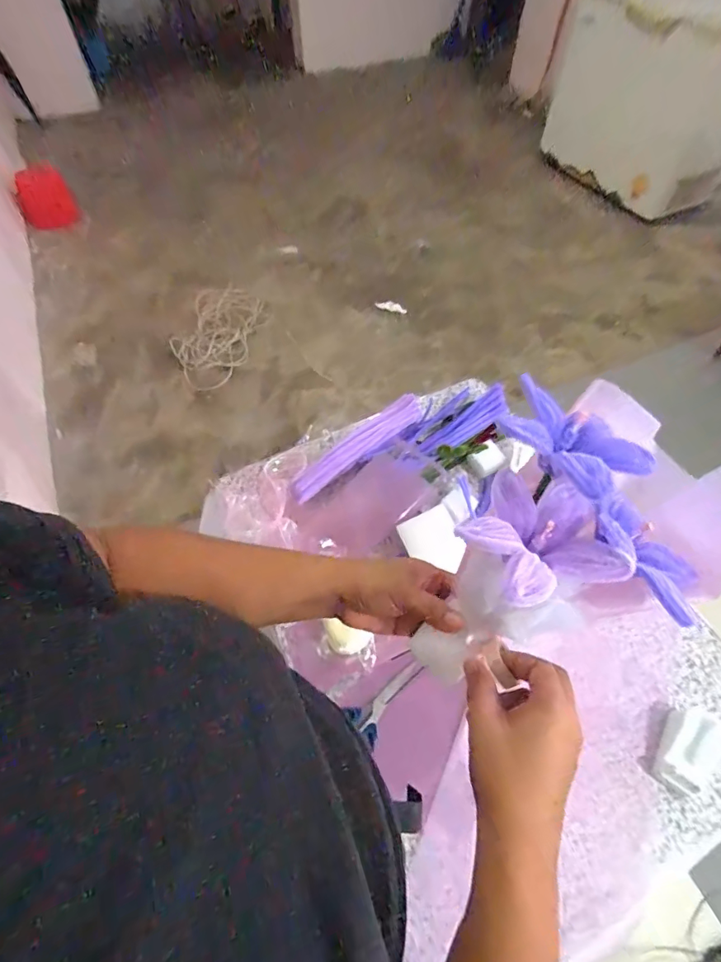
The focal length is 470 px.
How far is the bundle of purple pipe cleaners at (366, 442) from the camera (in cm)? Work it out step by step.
Endpoints: (291, 491), (422, 403)
Real size ~ 29.0 cm
Apparent size = sqrt((422 - 291)**2 + (491 - 403)**2) = 158 px
Depth = focal length * real size / apparent size = 470 * 29.0 / 158 = 86.3 cm
